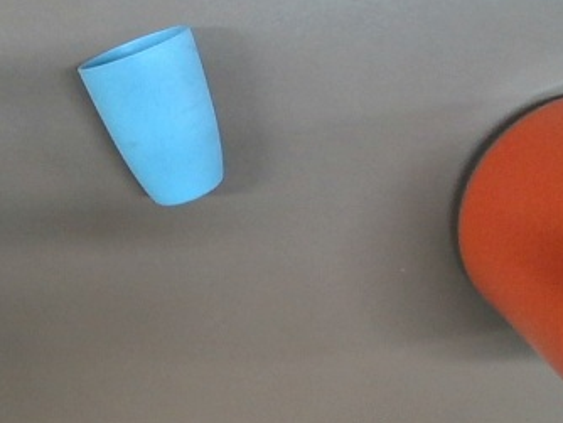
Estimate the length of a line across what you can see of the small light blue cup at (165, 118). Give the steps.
Real span ≈ 6.8 cm
Edges: (113, 139), (211, 101)
Apparent span = √((211 - 113)² + (139 - 101)²) = 105 px
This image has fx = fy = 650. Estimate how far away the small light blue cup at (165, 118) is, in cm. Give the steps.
Distance = focal length × real span / apparent span = 650 × 6.8 / 105 = 42.1 cm
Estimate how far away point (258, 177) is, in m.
0.486
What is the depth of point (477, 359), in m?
0.526
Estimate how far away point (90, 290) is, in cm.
51.6
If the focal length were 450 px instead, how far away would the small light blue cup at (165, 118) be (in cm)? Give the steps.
Distance = focal length × real span / apparent span = 450 × 6.8 / 105 = 29.1 cm
